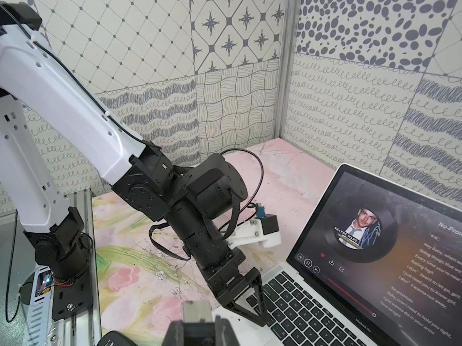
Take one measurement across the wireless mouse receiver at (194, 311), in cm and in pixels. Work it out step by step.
Real size: about 1.2 cm
Edges: (183, 312), (211, 311)
Apparent size = sqrt((211 - 183)^2 + (312 - 311)^2) = 28 px
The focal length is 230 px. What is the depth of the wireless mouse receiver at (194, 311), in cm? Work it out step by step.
Depth = focal length * real size / apparent size = 230 * 1.2 / 28 = 9.9 cm
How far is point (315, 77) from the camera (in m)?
0.705
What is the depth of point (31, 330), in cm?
41.5
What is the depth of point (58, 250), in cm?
42.7
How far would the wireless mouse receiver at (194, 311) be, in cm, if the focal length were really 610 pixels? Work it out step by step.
Depth = focal length * real size / apparent size = 610 * 1.2 / 28 = 26.1 cm
